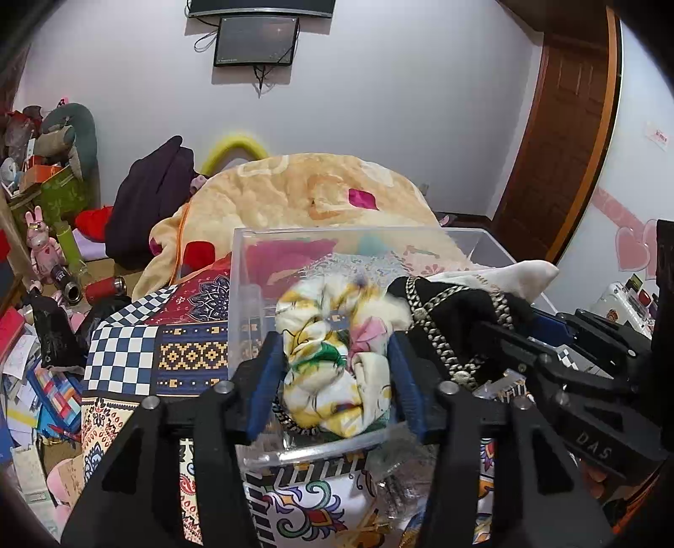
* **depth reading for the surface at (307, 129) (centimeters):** 128.7
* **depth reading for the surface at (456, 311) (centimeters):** 13.7
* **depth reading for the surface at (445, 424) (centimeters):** 6.0
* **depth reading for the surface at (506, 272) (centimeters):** 16.9
